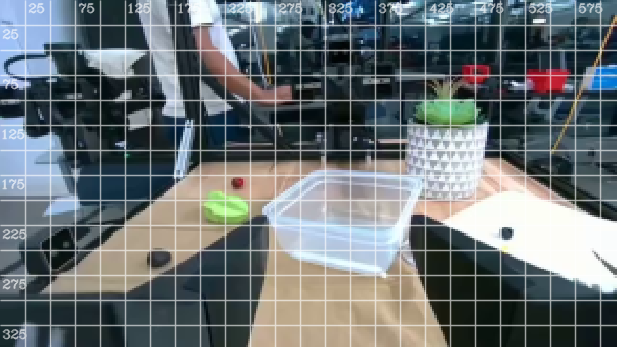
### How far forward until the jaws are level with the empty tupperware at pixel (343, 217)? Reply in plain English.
Only counting the approach direction, the empty tupperware at pixel (343, 217) is forward of the fingertip plane by 34.1 cm.

